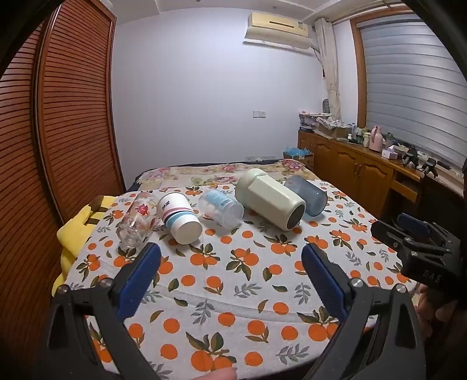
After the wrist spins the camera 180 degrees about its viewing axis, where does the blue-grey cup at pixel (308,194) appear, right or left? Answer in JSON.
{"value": "left"}
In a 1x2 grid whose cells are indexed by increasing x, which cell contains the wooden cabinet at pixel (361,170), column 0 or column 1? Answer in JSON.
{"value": "column 1"}
